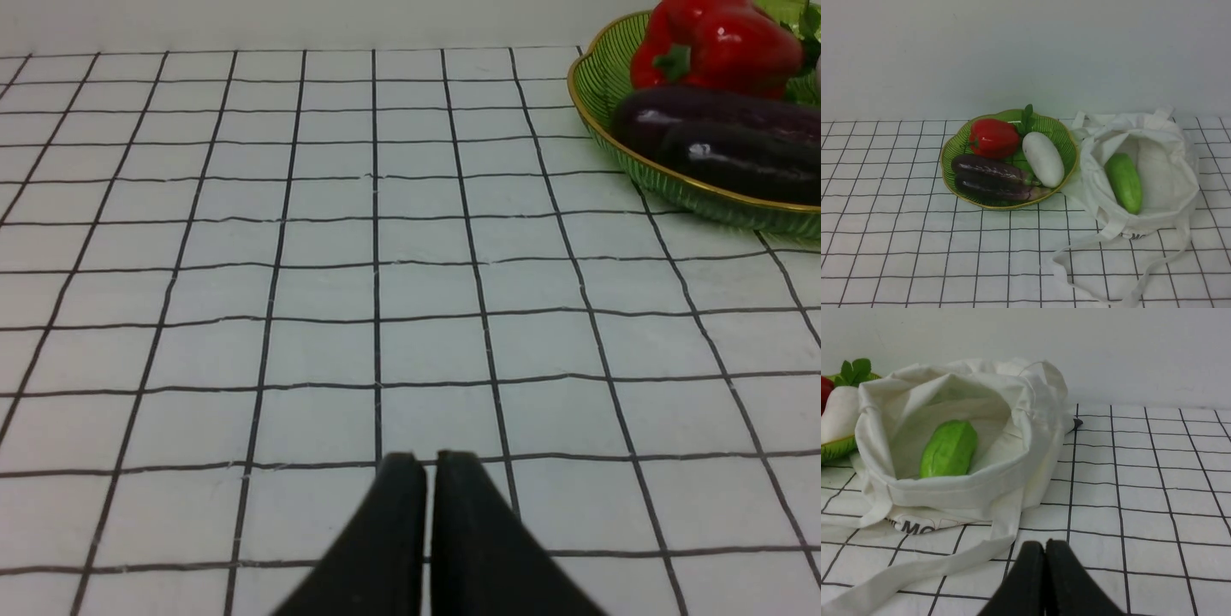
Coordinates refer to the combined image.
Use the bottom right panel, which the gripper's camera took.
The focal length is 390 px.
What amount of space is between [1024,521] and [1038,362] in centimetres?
20.5

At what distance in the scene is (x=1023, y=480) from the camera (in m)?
0.360

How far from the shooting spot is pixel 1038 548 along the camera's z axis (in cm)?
10.8

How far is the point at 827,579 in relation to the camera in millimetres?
315

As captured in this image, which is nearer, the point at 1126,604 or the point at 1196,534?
the point at 1126,604

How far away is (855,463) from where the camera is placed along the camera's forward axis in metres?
0.444

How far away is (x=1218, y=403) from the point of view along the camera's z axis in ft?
1.878

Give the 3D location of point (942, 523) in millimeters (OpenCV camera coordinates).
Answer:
(-77, 56, 355)

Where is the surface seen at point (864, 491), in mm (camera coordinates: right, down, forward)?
(-158, 30, 383)

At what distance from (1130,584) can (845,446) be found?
334mm

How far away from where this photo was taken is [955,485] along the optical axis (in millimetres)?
320

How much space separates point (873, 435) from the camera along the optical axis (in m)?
0.367

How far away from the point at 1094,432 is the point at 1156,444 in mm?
80

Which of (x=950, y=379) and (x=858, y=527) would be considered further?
(x=950, y=379)

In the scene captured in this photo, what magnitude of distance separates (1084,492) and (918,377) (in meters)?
0.217

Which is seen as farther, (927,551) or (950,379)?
(950,379)

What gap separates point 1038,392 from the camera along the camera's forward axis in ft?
1.339
